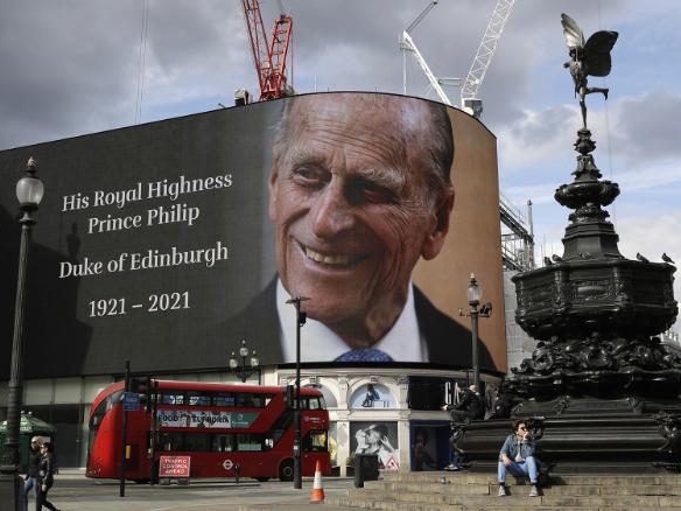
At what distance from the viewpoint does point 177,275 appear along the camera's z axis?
5752cm

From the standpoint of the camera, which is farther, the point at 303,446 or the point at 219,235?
the point at 219,235

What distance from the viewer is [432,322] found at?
54100mm

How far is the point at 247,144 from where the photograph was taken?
57059mm

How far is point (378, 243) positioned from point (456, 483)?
3979 centimetres

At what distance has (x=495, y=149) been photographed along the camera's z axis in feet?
206

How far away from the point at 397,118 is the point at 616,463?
146ft

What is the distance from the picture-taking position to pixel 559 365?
43.8 ft

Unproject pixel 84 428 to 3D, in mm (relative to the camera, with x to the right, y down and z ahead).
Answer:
(-18184, 12300, 58578)

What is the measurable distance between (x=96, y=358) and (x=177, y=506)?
1578 inches

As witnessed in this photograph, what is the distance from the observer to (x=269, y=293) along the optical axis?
54020mm

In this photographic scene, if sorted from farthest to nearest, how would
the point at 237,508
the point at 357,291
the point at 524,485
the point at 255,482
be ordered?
1. the point at 357,291
2. the point at 255,482
3. the point at 237,508
4. the point at 524,485

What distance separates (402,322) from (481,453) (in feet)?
129

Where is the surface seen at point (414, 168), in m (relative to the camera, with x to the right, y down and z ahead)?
(4.92, -5.77, 54.70)

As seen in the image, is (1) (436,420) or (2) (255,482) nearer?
(2) (255,482)

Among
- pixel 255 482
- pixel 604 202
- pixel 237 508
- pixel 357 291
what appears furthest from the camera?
pixel 357 291

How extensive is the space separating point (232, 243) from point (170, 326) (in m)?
7.26

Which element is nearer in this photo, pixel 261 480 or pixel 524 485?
pixel 524 485

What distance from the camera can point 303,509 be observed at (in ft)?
46.5

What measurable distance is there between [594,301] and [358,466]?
44.0ft

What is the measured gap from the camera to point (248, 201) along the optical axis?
56183 mm

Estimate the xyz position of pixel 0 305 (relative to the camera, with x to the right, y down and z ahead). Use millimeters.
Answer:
(-26110, 3804, 63361)

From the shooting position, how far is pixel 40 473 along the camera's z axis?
1842 centimetres
